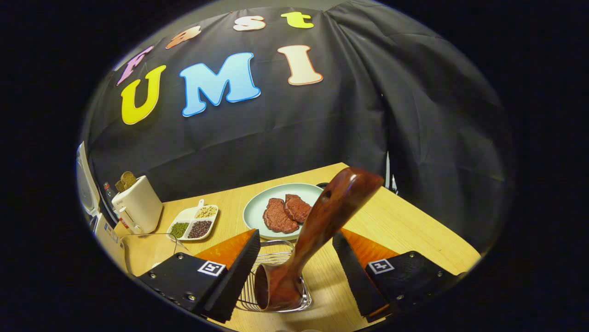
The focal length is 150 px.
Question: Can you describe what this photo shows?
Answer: A wide-angle view looks over a light wooden table, with a glossy reddish-brown object between two orange-and-black gripper fingers. On the table are a pale round plate with reddish, meat-like pieces, a divided dish of small foods and a white box-like item. Behind it hangs a black cloth with colourful letters reading "Fast UMI".

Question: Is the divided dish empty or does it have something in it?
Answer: It has small bean-like or grain-like pieces of different colours in its sections.

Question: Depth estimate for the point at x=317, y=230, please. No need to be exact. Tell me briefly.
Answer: 8 cm or so.

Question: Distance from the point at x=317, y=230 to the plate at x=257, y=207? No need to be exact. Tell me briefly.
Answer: It's about 28 cm.

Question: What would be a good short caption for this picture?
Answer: A robot gripper at work over a table of food in front of a colourful sign.

